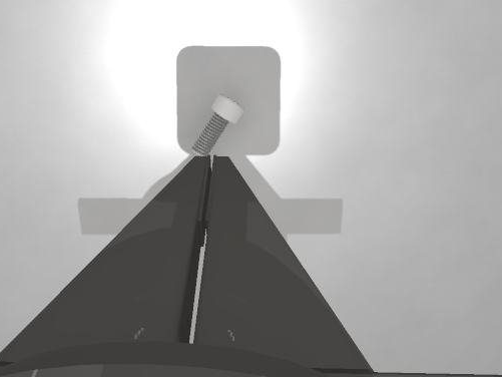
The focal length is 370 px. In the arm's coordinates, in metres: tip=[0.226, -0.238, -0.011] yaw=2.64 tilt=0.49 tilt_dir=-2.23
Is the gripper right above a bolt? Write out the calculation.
Bolt: pixel (217, 123)
Spot straight below the gripper: (214, 129)
Gap right in the picture ≈ 0.002 m
Gap up in the picture ≈ 0.003 m
Picture right, in the arm's axes = (cos(yaw), sin(yaw)) = (cos(2.64), sin(2.64)) = (-0.877, 0.481)
Picture up, in the arm's axes = (-sin(yaw), cos(yaw)) = (-0.481, -0.877)
Move = gap right × picture right + gap up × picture up = 0.002 × (-0.877, 0.481) + 0.003 × (-0.481, -0.877) = (-0.003, -0.002) m
Target = tip + move = (0.226, -0.238) + (-0.003, -0.002) = (0.223, -0.240) m
Distance to move = √((-0.003)² + (-0.002)²) = 0.004 m
Lined up (within 0.02 m)? 0.004 < 0.02, so yes
